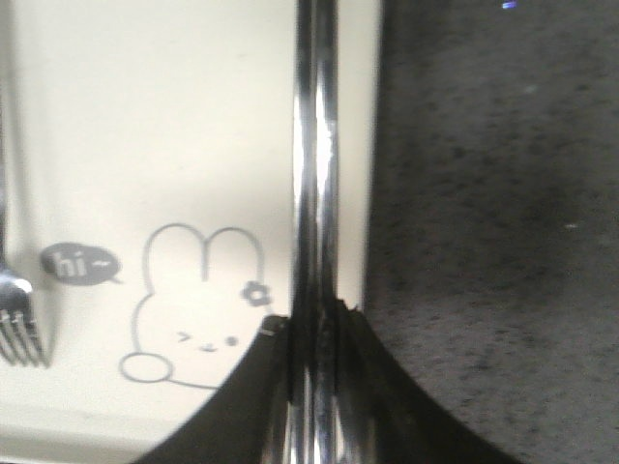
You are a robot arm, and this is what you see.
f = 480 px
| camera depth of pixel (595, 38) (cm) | 17.7 |
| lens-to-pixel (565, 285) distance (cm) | 19.2 |
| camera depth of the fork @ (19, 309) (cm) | 18.6 |
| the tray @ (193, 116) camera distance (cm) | 18.2 |
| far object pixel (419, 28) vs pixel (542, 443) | pixel (542, 443) |
